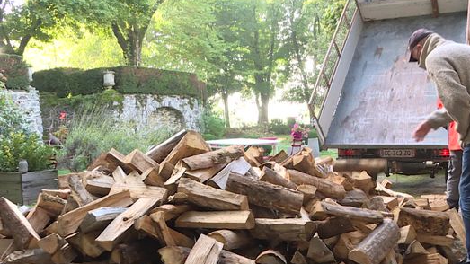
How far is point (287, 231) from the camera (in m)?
2.727
